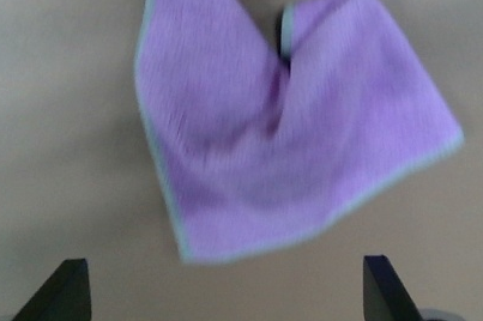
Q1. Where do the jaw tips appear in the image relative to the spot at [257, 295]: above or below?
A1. above

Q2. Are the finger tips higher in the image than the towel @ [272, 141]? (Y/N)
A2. N

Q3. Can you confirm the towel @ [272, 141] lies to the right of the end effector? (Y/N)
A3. Y

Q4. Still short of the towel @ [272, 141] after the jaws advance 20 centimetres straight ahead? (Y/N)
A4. N

